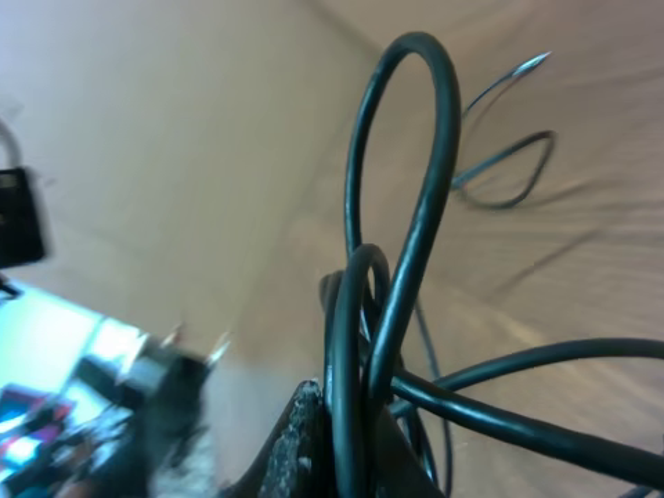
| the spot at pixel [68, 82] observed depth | 82.1 cm. |
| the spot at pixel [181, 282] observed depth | 94.2 cm. |
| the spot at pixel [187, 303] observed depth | 95.3 cm. |
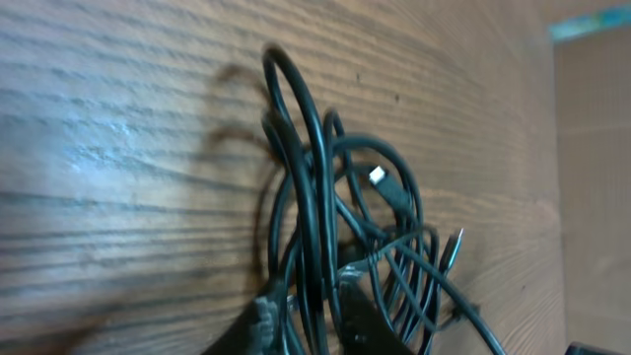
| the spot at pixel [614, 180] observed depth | 64.9 cm. |
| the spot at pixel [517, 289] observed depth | 41.8 cm. |
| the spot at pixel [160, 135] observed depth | 10.6 cm. |
